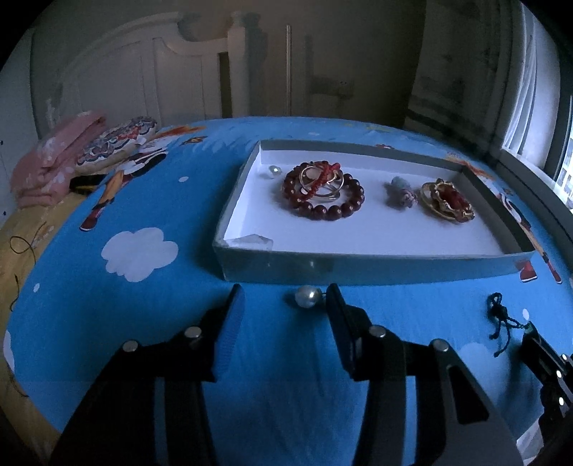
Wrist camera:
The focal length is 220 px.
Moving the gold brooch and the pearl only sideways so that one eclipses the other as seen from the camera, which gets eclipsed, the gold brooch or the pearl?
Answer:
the gold brooch
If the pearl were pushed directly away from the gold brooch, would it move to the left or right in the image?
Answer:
left
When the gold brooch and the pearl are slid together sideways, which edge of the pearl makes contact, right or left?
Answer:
right
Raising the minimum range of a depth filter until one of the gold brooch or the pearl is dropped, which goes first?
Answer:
the pearl
